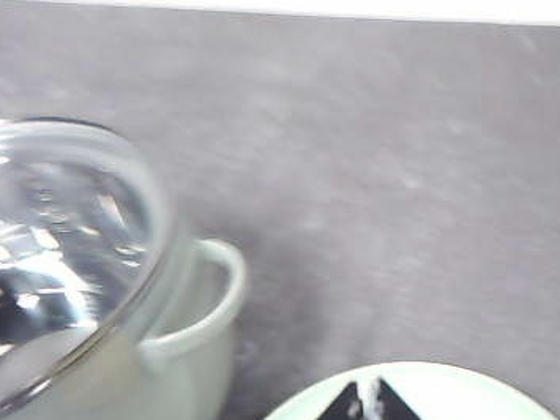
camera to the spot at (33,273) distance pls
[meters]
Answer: 0.480 meters
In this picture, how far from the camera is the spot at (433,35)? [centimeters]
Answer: 75.1 centimeters
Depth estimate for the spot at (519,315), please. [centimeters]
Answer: 44.6 centimeters
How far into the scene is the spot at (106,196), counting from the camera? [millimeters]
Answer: 448 millimeters
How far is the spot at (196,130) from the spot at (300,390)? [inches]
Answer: 13.1 inches
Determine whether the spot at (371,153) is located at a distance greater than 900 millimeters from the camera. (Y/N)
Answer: N
